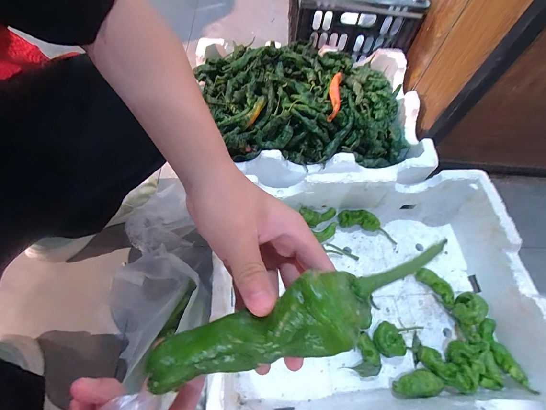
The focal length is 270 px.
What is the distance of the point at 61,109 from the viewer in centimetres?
36.9

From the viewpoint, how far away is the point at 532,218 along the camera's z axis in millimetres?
765

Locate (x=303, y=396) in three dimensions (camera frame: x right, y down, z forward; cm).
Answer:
(5.7, 35.5, 50.4)

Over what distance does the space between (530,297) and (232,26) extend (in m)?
1.213

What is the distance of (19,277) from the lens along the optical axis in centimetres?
60.7

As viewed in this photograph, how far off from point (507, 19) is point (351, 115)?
11.91 inches

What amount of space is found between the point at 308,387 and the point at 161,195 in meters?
0.506

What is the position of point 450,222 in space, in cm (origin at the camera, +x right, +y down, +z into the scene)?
(44.0, 4.5, 67.3)

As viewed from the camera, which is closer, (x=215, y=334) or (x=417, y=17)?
(x=215, y=334)

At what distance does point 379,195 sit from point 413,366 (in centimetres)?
35.6

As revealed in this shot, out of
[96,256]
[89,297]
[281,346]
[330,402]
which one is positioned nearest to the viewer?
[281,346]

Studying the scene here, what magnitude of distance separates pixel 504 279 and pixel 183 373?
641 mm

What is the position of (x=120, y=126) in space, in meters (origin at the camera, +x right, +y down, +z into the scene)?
(-0.220, -0.114, 0.391)

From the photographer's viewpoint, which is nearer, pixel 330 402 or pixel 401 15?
pixel 330 402

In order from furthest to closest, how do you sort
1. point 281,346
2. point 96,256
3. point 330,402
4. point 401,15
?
point 401,15 → point 96,256 → point 330,402 → point 281,346

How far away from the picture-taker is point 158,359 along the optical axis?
157 mm

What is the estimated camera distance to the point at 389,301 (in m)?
0.597

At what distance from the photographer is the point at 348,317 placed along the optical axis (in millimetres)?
141

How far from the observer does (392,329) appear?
540 millimetres

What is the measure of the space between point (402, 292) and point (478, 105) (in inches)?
16.58

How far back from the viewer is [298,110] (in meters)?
0.629

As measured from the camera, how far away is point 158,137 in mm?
254

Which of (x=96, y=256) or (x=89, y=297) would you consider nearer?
(x=89, y=297)
